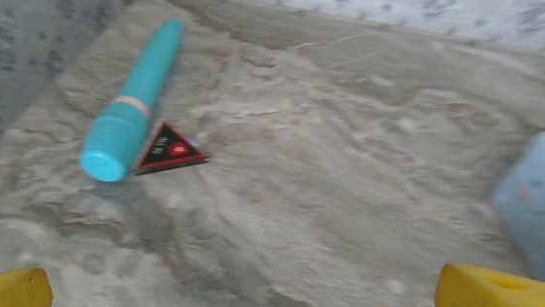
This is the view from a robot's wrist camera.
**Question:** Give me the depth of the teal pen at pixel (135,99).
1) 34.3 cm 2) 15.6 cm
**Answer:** 1) 34.3 cm

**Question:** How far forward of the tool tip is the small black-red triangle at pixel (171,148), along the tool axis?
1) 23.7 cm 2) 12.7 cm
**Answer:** 1) 23.7 cm

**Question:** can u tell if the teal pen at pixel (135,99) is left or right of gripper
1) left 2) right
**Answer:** 1) left

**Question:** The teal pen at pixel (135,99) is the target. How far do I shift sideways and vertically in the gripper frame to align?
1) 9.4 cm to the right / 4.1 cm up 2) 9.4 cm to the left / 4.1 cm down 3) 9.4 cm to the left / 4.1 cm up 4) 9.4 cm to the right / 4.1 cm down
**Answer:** 2) 9.4 cm to the left / 4.1 cm down

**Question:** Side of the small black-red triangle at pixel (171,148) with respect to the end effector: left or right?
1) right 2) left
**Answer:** 2) left

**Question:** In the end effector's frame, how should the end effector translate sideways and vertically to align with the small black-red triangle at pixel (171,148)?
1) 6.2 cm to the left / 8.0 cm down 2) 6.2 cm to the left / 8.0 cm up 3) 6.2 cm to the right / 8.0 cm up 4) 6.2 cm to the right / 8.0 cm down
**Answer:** 1) 6.2 cm to the left / 8.0 cm down

